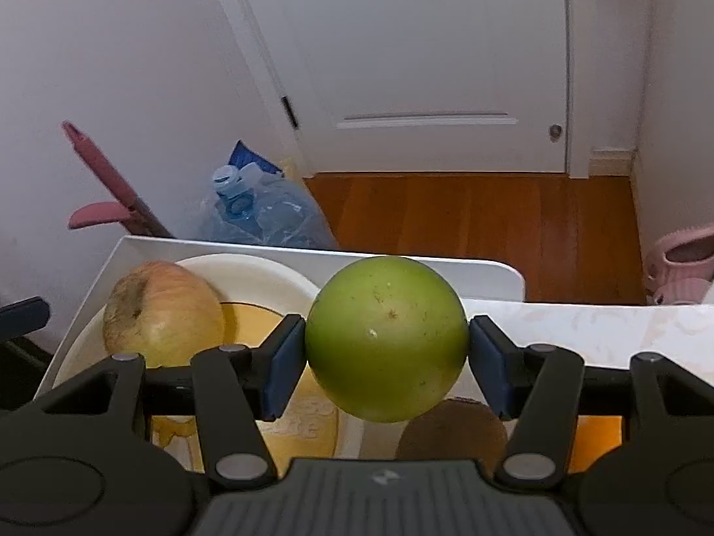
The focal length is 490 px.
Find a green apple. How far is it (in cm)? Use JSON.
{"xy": [387, 338], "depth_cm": 12.0}
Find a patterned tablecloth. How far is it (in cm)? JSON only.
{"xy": [673, 331], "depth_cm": 22.9}
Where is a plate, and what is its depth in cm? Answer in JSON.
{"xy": [273, 275], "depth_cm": 27.8}
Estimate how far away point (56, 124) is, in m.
0.71
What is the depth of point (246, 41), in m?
1.21
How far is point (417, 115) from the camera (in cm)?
130.2
